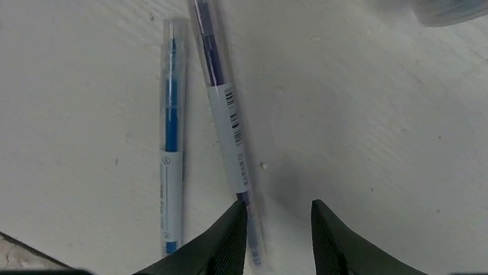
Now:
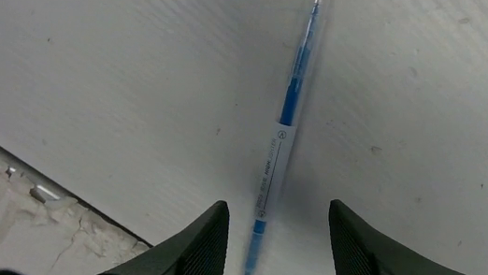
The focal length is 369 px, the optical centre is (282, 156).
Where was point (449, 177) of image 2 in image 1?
[338, 184]
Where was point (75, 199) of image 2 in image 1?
[1, 236]
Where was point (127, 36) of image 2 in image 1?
[15, 83]
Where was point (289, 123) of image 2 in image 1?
[175, 149]
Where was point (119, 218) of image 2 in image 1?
[44, 250]
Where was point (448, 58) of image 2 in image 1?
[309, 73]
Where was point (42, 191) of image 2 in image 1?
out of view
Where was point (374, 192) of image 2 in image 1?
[271, 204]
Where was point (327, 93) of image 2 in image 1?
[206, 116]
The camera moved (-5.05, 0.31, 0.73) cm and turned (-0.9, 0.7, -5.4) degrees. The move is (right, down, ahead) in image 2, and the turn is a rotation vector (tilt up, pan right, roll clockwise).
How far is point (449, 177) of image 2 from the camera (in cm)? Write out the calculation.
Same point in image 1: (338, 184)
Lens distortion: small
Without the rotation = (338, 184) rotated by (0.9, -0.7, 5.4) degrees = (331, 183)
Parallax in x = 331 − 449 = -118 px
Pixels from centre = 331 − 282 = 49 px
Depth = (focal length × move right − pixels from centre × move ahead) / parallax = (369 × (-5.05) − 49 × 0.73) / (-118) = (-1863.45 − 35.77) / (-118) = -1899.22 / (-118) = 16.1 cm
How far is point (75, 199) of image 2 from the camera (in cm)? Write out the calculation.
Same point in image 1: (1, 236)
Lens distortion: small
Without the rotation = (1, 236) rotated by (0.9, -0.7, 5.4) degrees = (-11, 204)
Parallax in x = -11 − 75 = -86 px
Pixels from centre = -11 − 282 = -293 px
Depth = (focal length × move right − pixels from centre × move ahead) / parallax = (369 × (-5.05) − (-293) × 0.73) / (-86) = (-1863.45 − (-213.89)) / (-86) = -1649.56 / (-86) = 19.2 cm
